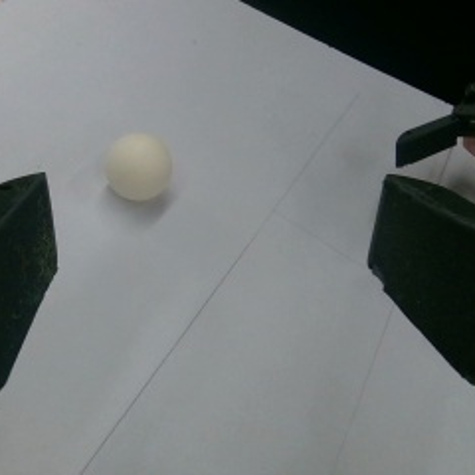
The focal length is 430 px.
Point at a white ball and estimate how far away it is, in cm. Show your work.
Location: (137, 155)
Opposite edges: (139, 133), (139, 200)
Apparent size = 200 - 133 = 67 px
Real size ≈ 3.8 cm
Distance = focal length · real size / apparent size = 430 · 3.8 / 67 = 24.4 cm
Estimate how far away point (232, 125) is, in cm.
33.1
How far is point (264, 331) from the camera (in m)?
0.230
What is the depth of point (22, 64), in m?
0.328
